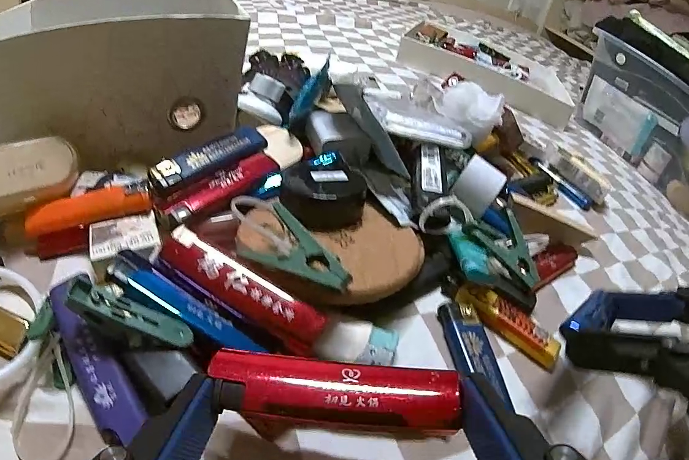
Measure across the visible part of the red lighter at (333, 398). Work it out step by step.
True span ≈ 2.1 cm
Edges: (331, 428), (337, 362)
Apparent span = √((337 − 331)² + (428 − 362)²) = 66 px
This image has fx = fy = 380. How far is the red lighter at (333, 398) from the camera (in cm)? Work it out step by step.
Distance from the camera = focal length × true span ÷ apparent span = 380 × 2.1 ÷ 66 = 12.1 cm
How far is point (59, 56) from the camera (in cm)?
14.8
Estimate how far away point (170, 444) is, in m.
0.080
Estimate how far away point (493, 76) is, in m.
0.505
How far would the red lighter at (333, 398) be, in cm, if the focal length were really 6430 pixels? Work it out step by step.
Distance from the camera = focal length × true span ÷ apparent span = 6430 × 2.1 ÷ 66 = 204.6 cm
